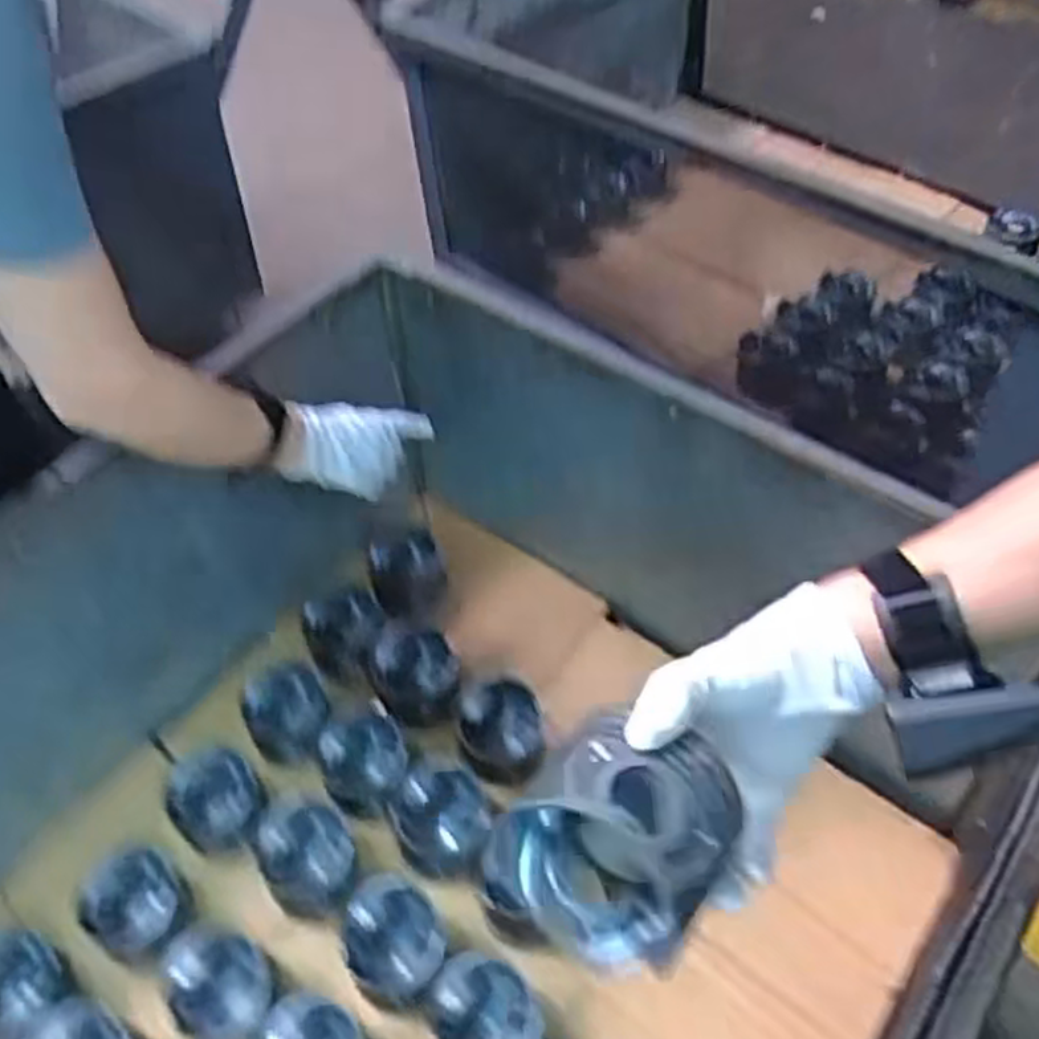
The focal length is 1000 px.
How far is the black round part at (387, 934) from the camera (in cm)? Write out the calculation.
Edges: (394, 873), (394, 1011)
Physical size ≈ 12.3 cm
Size in pixels = 1011 − 873 = 138 px
Depth = focal length × physical size / size in pixels = 1000 × 12.3 / 138 = 89.1 cm
